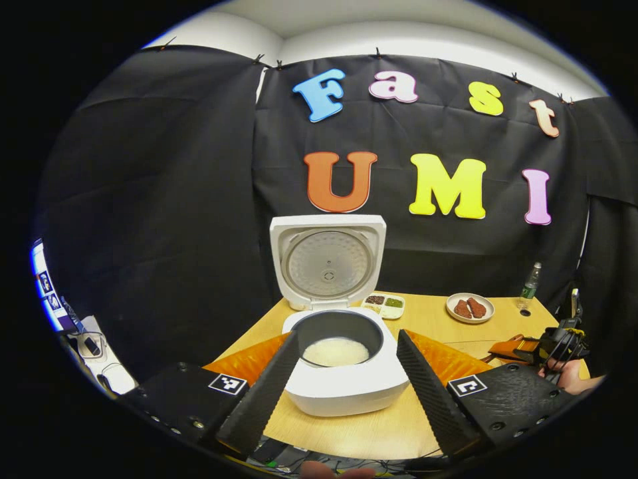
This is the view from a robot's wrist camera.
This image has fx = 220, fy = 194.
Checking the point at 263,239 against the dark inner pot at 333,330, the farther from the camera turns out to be the point at 263,239.
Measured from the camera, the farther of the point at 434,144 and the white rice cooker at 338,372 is the point at 434,144.
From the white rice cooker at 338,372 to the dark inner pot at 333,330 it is 21.6 cm.
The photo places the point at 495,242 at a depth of 65.5 cm.
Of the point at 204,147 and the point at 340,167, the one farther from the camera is the point at 340,167.
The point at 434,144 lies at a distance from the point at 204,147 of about 89.4 cm.
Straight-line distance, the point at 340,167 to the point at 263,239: 50.1 cm.
